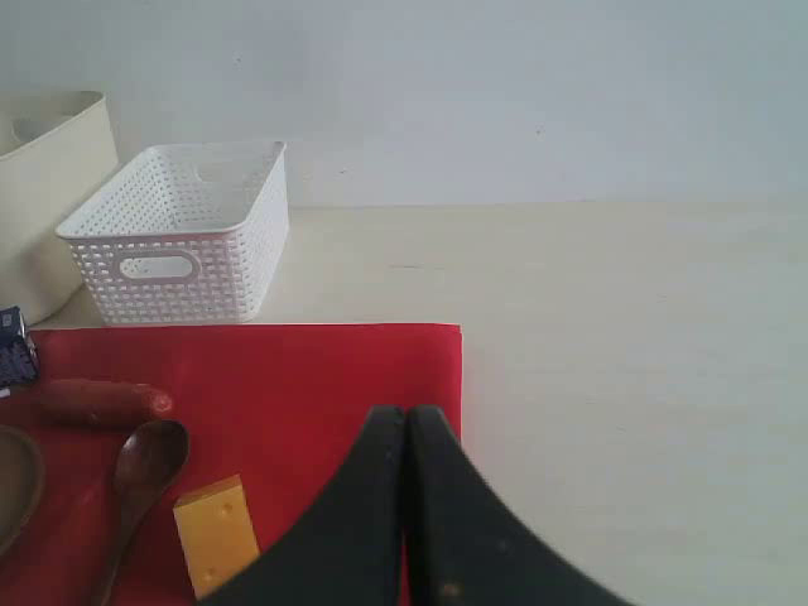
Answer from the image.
Query: Distance the end effector must still advance to draw even with the brown plate seen at column 20, row 457 (inches)?
Result: 8
Query: Is the brown plate seen at column 20, row 457 to the gripper's left or to its right?
Result: left
